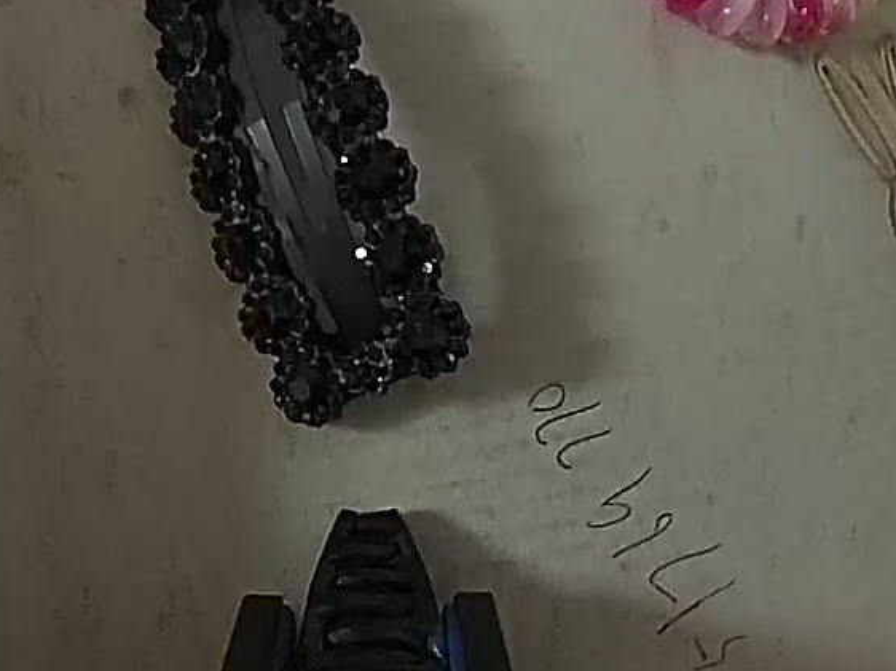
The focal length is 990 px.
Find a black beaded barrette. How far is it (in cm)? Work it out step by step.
Location: (302, 177)
Edge pixels: (190, 181), (386, 107)
Size in the image = √((386 - 190)² + (181 - 107)²) = 210 px
Physical size ≈ 2.8 cm
Depth = focal length · physical size / size in the image = 990 · 2.8 / 210 = 13.2 cm
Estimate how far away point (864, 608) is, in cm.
13.3
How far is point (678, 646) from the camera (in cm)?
13.1
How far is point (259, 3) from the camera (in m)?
0.130
